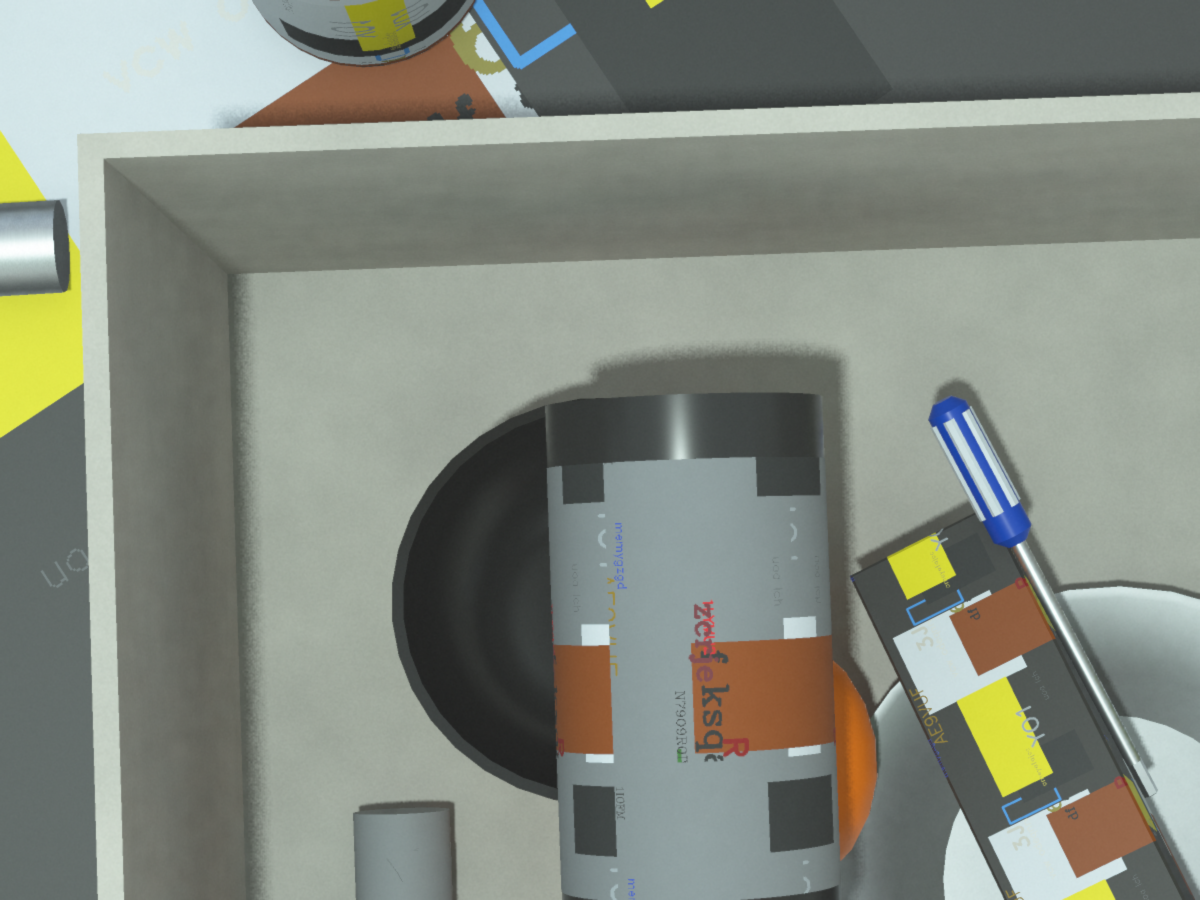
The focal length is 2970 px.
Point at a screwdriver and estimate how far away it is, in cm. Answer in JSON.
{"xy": [1012, 534], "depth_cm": 78.9}
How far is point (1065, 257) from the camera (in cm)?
86.6
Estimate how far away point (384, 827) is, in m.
0.830
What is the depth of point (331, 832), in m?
0.856
